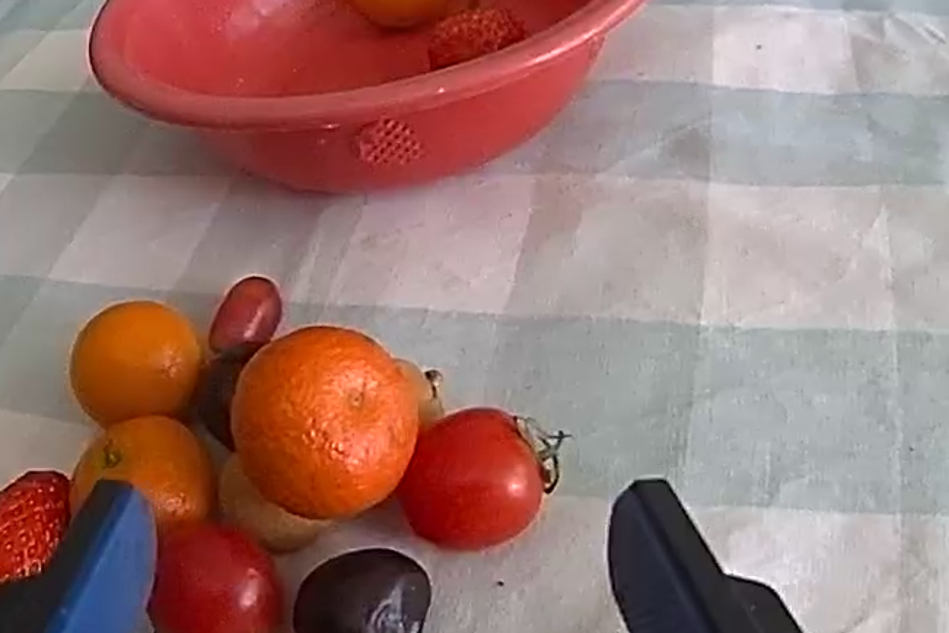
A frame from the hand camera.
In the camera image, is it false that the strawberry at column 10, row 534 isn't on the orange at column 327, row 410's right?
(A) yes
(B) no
B
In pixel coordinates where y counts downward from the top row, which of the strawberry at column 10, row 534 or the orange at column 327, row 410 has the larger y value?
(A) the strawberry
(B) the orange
A
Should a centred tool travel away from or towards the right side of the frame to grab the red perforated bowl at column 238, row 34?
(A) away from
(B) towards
A
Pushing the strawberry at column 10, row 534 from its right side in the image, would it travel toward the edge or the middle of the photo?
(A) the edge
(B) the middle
A
